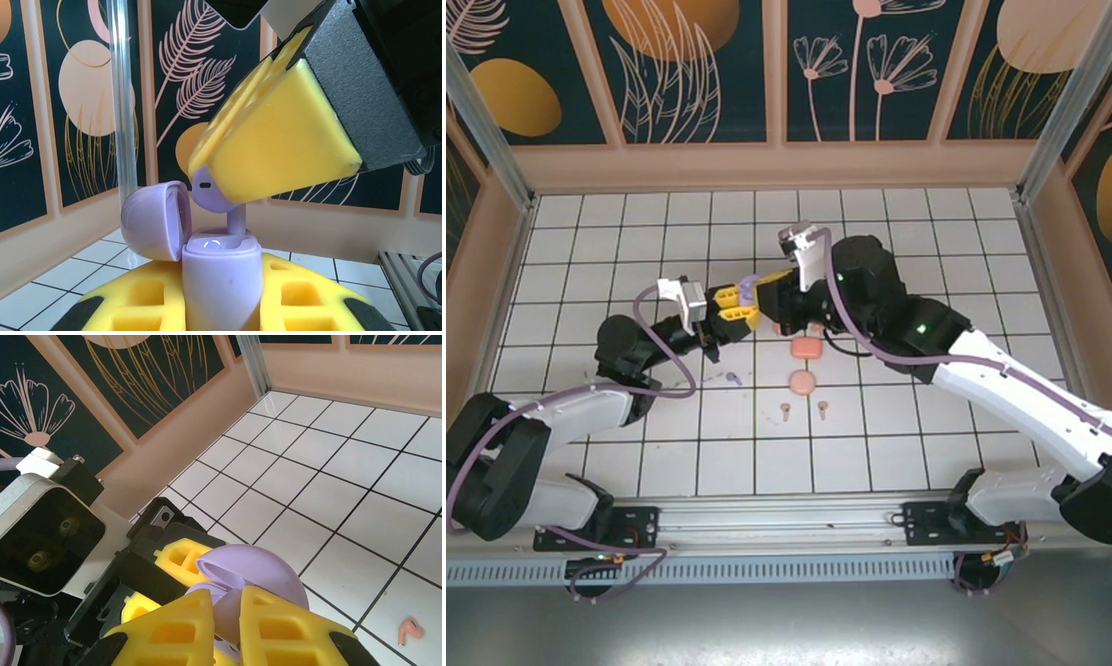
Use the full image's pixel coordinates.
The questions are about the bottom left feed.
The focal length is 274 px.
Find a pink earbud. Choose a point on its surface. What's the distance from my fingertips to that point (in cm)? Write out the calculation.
Where the fingertips would meet: at (226, 604), depth ≈ 9.3 cm
Pink earbud: at (411, 629), depth ≈ 31.8 cm
Ahead = object depth - fingertip depth = 31.8 - 9.3 = 22.5 cm
Right of the fingertips ≈ 22.2 cm
Down from the fingertips ≈ 11.5 cm
Straight-line distance = √(ahead² + right² + down²) = √(22.5² + 22.2² + 11.5²) = 33.6 cm
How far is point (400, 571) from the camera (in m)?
0.37
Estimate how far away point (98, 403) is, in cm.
58.2
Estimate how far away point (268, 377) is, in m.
0.80
